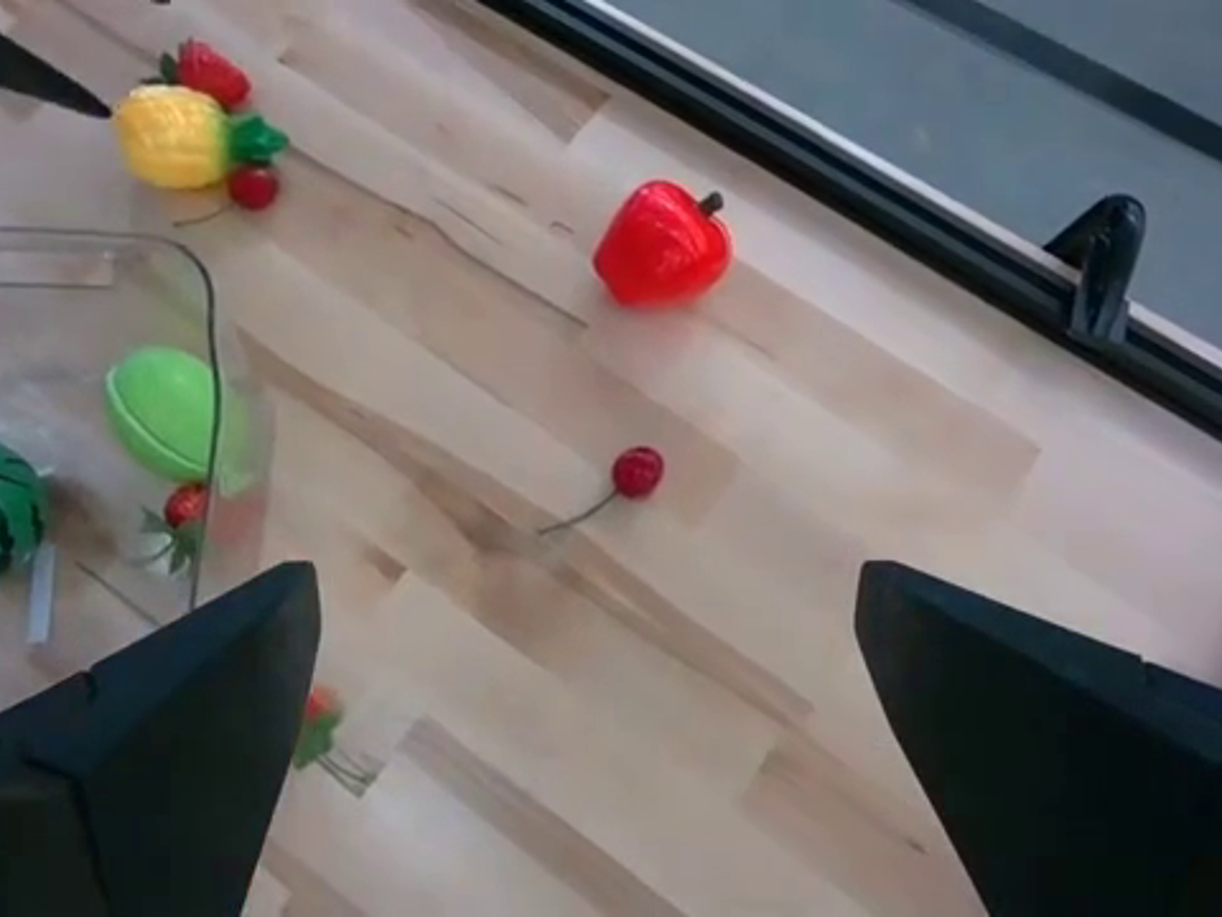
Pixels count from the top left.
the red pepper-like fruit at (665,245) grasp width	5.9 cm
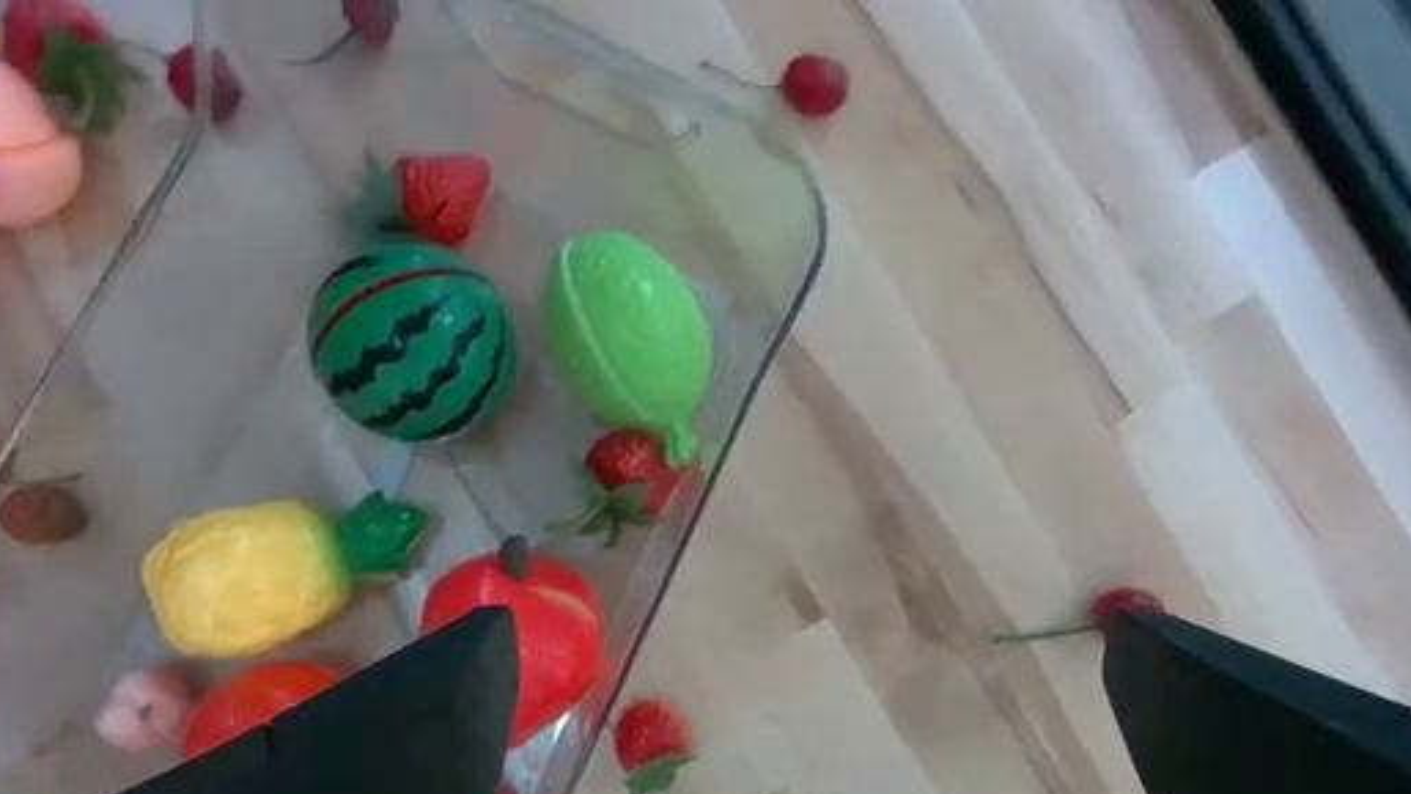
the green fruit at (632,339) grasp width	4.9 cm
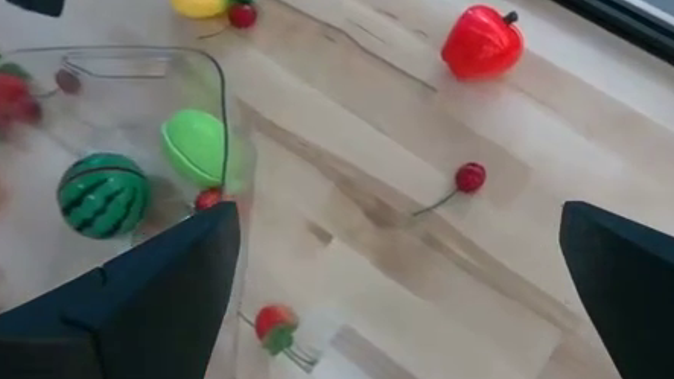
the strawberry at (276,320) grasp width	3.3 cm
